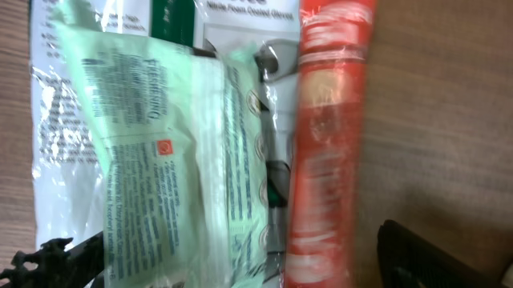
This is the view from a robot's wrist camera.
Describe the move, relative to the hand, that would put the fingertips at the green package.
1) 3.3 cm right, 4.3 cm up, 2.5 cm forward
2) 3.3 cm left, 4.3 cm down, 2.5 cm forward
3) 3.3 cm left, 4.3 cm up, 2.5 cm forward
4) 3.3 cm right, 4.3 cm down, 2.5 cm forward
3
